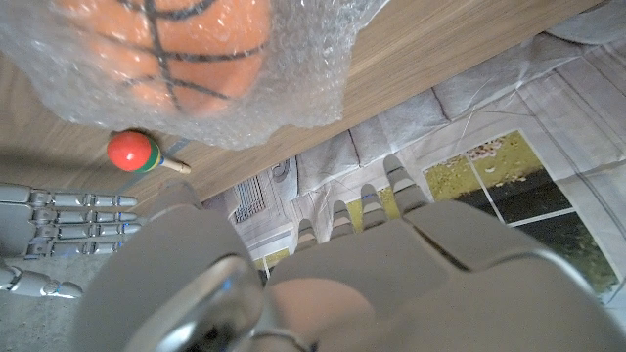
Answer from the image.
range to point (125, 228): 350 mm
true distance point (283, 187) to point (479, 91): 471 mm
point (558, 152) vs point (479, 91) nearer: point (558, 152)
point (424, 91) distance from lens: 440 mm
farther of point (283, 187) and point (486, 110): point (283, 187)
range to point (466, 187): 364 mm
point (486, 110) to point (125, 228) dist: 629 mm
